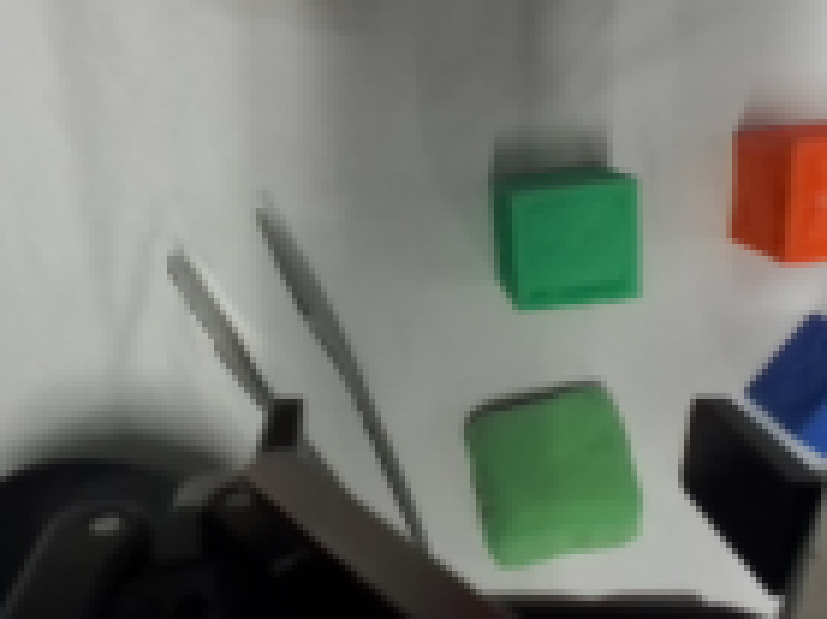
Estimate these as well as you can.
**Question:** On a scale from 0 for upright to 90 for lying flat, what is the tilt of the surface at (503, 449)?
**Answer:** approximately 59 degrees

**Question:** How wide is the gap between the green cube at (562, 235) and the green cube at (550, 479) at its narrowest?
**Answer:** approximately 64 mm

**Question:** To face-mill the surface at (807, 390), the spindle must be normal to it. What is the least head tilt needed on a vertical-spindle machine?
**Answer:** approximately 83 degrees

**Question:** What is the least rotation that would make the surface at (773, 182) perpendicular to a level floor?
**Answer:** approximately 2 degrees

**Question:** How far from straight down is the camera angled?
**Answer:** approximately 16 degrees

